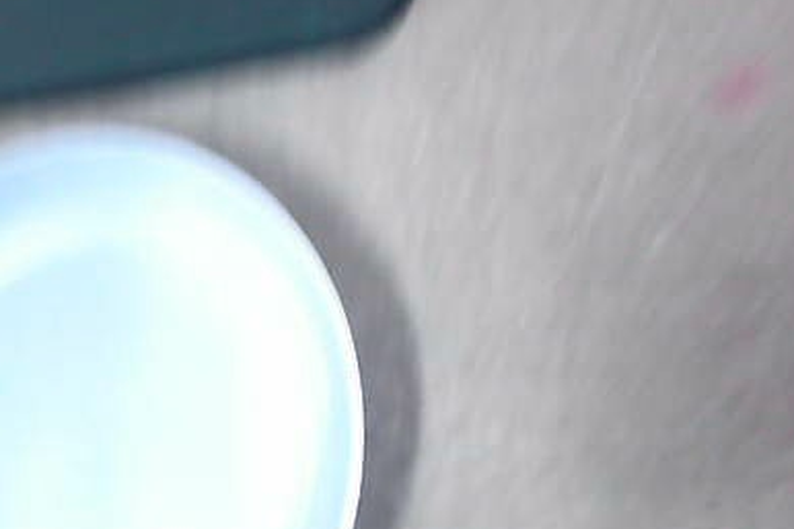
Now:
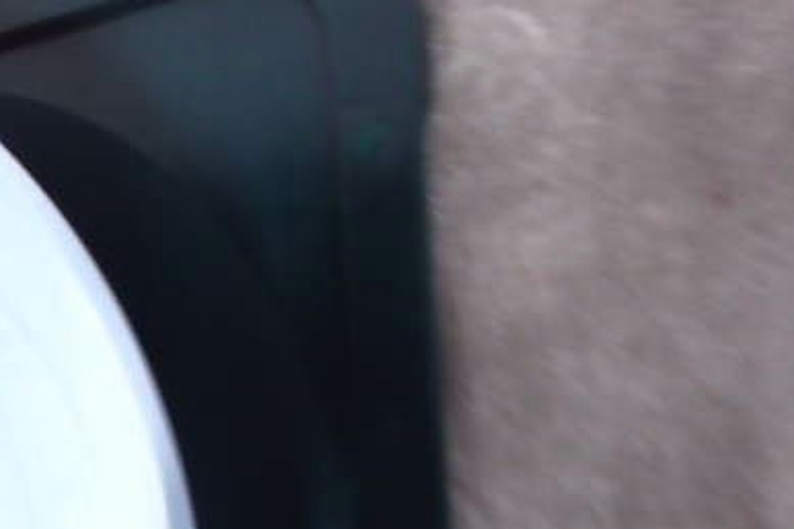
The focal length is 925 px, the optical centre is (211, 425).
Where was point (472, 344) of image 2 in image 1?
out of view
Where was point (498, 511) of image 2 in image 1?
out of view
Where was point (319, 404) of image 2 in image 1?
out of view
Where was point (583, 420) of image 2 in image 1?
out of view
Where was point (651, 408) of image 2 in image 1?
out of view
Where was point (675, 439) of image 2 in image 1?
out of view
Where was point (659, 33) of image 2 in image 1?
out of view
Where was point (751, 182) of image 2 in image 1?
out of view
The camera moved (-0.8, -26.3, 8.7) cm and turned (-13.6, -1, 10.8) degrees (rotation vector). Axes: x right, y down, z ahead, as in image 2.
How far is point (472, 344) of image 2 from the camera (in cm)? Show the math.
In image 1: out of view, so can't triangulate
Depth ~ 14.1 cm
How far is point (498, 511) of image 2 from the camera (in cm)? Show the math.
In image 1: out of view, so can't triangulate
Depth ~ 14.3 cm
